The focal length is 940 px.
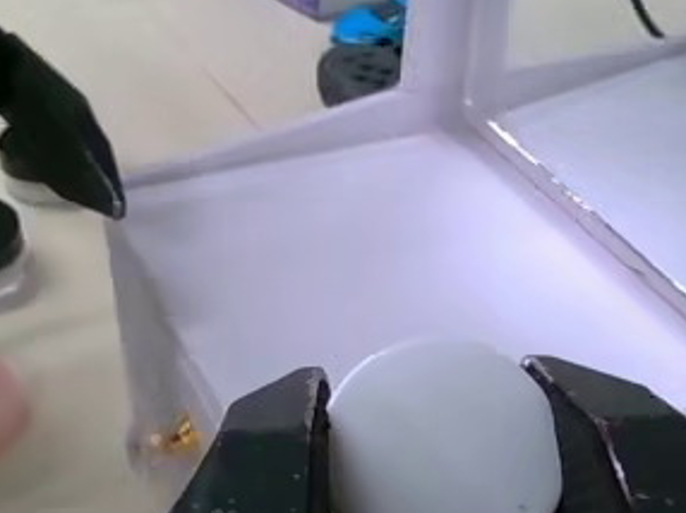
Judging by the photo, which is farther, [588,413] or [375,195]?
[375,195]

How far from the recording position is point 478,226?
11.39 inches

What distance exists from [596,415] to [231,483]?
0.031m

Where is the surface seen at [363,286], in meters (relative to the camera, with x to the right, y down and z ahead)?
(0.006, 0.009, 0.265)

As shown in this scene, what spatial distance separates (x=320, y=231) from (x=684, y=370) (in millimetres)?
111

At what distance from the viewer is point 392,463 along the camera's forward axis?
84mm

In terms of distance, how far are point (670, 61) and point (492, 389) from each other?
0.318m

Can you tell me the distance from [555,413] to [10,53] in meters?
0.246

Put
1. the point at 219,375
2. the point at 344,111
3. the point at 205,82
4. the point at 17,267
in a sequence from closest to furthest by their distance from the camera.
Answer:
the point at 219,375
the point at 344,111
the point at 17,267
the point at 205,82

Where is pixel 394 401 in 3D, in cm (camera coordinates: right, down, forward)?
(0.5, 1.4, 8.8)

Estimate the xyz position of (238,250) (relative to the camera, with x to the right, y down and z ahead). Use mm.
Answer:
(-30, -1, 274)

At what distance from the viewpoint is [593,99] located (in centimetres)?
34.4

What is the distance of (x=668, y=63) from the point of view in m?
0.370

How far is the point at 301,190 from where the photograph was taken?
30.3 cm

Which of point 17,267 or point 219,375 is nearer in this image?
point 219,375

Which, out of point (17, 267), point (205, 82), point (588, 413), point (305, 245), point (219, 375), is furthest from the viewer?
point (205, 82)

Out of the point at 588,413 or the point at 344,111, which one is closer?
the point at 588,413

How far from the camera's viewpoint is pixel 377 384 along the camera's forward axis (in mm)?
90

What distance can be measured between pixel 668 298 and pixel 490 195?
0.068 meters

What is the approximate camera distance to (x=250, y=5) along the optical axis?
69.4 centimetres

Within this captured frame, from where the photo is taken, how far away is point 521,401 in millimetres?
88

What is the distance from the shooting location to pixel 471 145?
0.328 metres

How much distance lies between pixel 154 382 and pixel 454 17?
6.10 inches
